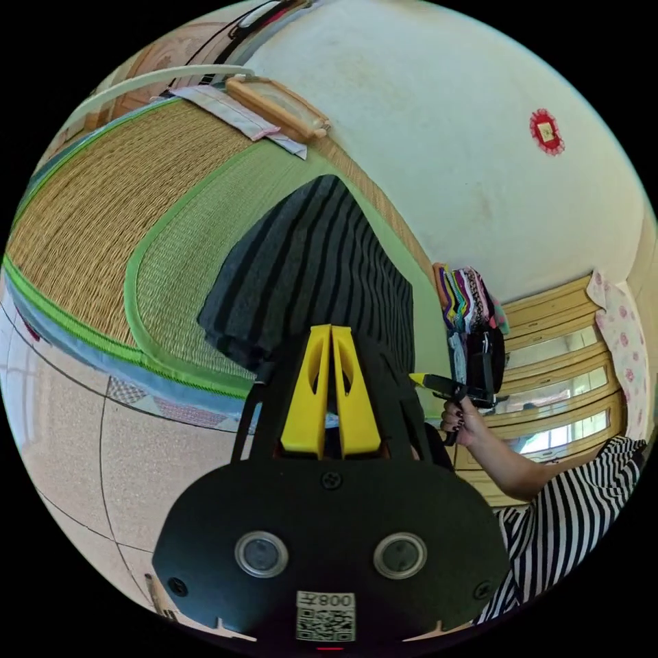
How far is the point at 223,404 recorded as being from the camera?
20.0cm

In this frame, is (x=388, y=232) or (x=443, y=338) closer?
(x=388, y=232)

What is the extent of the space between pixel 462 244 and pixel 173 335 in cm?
150.2

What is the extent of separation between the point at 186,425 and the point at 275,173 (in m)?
0.815

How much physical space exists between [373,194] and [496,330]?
101.5 cm

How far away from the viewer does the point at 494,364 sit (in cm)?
85.4

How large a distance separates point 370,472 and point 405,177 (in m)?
1.141

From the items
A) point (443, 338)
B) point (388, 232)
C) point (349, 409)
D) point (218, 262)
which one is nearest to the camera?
point (349, 409)

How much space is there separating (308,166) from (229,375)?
1.853 feet

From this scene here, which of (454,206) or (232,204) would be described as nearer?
(232,204)

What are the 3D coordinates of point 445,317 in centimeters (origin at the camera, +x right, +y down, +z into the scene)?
(74.3, -12.6, 112.4)

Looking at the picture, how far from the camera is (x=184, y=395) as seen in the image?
17.2 centimetres

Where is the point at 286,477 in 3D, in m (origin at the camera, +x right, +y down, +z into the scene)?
(-0.014, 0.042, 0.047)

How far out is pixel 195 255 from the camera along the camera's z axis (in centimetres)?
18.3

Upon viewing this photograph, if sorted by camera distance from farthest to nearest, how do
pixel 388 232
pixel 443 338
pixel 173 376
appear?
pixel 443 338
pixel 388 232
pixel 173 376

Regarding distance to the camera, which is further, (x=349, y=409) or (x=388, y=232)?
(x=388, y=232)

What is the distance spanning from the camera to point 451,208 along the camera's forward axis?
829 mm

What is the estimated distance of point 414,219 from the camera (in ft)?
3.159

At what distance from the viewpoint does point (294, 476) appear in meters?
0.048

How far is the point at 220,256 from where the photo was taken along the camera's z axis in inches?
8.27

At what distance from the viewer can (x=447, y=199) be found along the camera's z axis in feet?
2.563

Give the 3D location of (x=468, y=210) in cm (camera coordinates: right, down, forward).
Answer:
(79.0, -72.8, 80.0)

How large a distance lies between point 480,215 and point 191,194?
4.427ft
